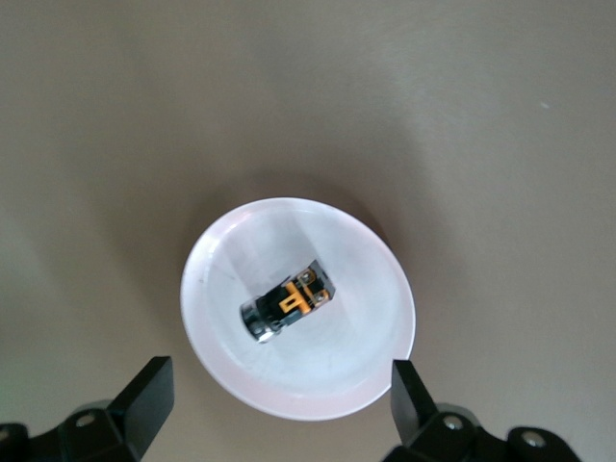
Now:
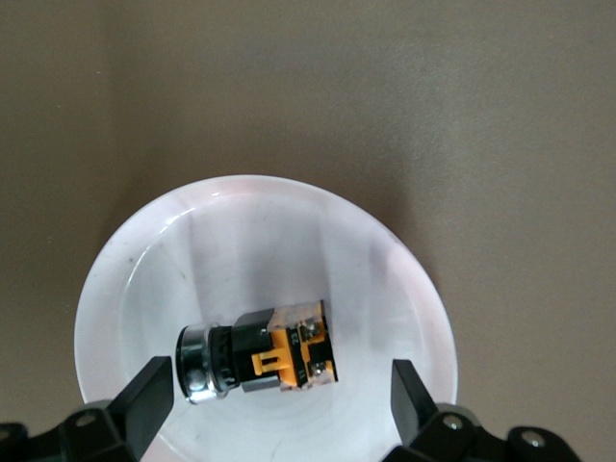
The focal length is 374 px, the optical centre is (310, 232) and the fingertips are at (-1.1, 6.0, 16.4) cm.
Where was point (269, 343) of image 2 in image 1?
[286, 293]
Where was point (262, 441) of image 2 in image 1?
[319, 360]
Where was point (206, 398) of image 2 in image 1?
[269, 337]
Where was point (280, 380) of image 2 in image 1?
[301, 311]
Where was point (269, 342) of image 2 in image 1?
[286, 292]
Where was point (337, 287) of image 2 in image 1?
[319, 248]
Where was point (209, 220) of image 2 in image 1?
[233, 240]
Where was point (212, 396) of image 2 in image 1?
[271, 334]
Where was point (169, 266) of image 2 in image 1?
[223, 275]
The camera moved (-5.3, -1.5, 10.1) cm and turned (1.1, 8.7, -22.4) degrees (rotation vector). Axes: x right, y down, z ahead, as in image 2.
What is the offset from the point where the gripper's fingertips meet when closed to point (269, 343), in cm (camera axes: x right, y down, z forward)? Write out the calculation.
Match in image 1: (286, 293)
Lens distortion: small
With the camera's turn undone = (286, 293) rotated by (-1.1, -8.7, 22.4) degrees = (206, 277)
Shift in y = 277 - 343 = -66 px
Pixels from centre = 277 - 232 = 45 px
Depth = (focal length * move down - pixels from centre * move ahead) / shift = (374 * (-1.5) - 45 * 10.1) / (-66) = (-561 - 454.5) / (-66) = -1015.5 / (-66) = 15.4 cm
Right of the camera = (x - centre x) * depth / focal length = (269 - 310) * 15.4 / 374 = -1.7 cm
Down from the camera = (y - centre y) * depth / focal length = (343 - 232) * 15.4 / 374 = 4.6 cm
Offset = (right, down, depth) - fingertips = (-1.7, 4.6, 15.4) - (-1.1, 6.0, 16.4) = (-0.6, -1.4, -1.0) cm
Would closing now pinch that exact spot? maybe
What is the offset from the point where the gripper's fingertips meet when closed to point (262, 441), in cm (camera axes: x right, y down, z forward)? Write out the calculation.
Match in image 1: (319, 360)
Lens distortion: small
With the camera's turn undone = (319, 360) rotated by (-1.1, -8.7, 22.4) degrees = (211, 353)
Shift in y = 353 - 441 = -88 px
Pixels from centre = 353 - 232 = 121 px
Depth = (focal length * move down - pixels from centre * move ahead) / shift = (374 * (-1.5) - 121 * 10.1) / (-88) = (-561 - 1222.1) / (-88) = -1783.1 / (-88) = 20.3 cm
Right of the camera = (x - centre x) * depth / focal length = (262 - 310) * 20.3 / 374 = -2.6 cm
Down from the camera = (y - centre y) * depth / focal length = (441 - 232) * 20.3 / 374 = 11.3 cm
Offset = (right, down, depth) - fingertips = (-2.6, 11.3, 20.3) - (-1.1, 6.0, 16.4) = (-1.5, 5.3, 3.9) cm
Would closing now pinch that exact spot? no
